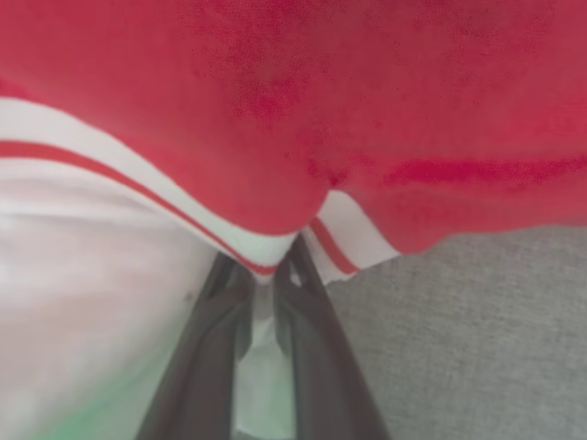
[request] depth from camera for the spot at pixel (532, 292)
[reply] It's 10.8 cm away.
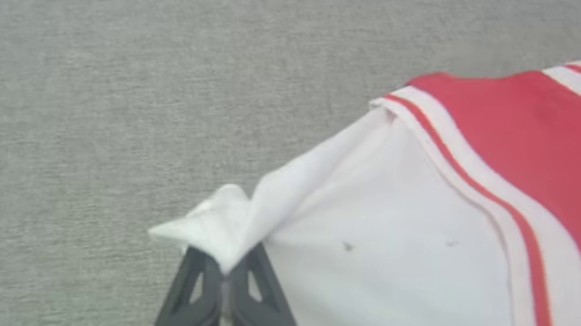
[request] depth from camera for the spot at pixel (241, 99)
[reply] It's 20.1 cm away.
